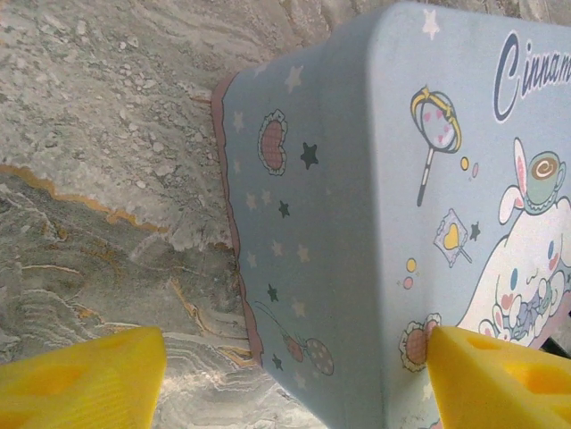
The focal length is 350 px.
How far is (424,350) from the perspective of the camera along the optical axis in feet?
0.30

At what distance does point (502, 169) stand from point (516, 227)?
0.03 meters

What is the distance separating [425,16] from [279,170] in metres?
0.05

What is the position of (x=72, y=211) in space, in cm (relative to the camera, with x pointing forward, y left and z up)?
(10.2, 6.2, 0.1)

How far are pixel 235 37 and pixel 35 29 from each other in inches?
2.38

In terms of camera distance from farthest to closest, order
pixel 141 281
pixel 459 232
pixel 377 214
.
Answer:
pixel 141 281
pixel 459 232
pixel 377 214

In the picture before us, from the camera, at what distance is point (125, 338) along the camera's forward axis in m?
0.08

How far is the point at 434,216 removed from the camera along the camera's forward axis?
8.7 centimetres

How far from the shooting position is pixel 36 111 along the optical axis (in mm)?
93

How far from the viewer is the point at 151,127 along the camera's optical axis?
0.11 meters

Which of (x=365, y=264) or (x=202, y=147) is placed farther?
(x=202, y=147)

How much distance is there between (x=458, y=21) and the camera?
7.8 cm

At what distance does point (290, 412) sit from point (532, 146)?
15.4 centimetres

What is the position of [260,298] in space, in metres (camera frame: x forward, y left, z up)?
(0.130, 0.009, -0.031)

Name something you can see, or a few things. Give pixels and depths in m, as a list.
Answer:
- smooth tin [357, 224]: 0.080 m

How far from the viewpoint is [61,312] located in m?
0.10

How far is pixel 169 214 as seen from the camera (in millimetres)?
120
